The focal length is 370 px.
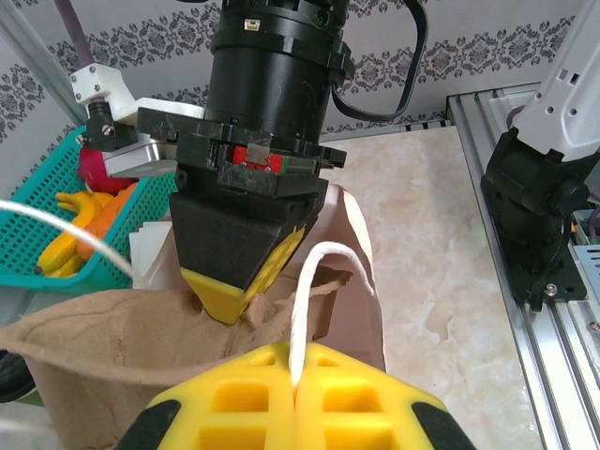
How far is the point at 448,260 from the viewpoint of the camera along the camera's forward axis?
1.525 feet

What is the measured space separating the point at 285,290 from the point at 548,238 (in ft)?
1.165

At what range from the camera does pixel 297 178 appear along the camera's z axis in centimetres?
14.9

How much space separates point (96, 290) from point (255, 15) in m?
0.482

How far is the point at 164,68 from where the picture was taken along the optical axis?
68.8 cm

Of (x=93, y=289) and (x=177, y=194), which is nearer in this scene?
(x=177, y=194)

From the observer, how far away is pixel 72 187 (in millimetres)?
703

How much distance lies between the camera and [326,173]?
0.621 m

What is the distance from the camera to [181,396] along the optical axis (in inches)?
2.59

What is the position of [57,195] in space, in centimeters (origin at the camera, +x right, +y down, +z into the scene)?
(-42.9, -5.9, 66.4)

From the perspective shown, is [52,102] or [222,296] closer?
[222,296]

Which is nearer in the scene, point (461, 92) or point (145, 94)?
point (461, 92)

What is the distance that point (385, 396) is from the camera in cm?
6.7

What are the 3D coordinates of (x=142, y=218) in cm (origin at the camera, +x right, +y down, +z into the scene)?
(-23.8, -1.4, 57.6)

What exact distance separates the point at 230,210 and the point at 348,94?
1.943 ft

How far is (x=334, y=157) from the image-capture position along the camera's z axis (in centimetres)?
19.3

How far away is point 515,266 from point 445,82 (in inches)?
14.72
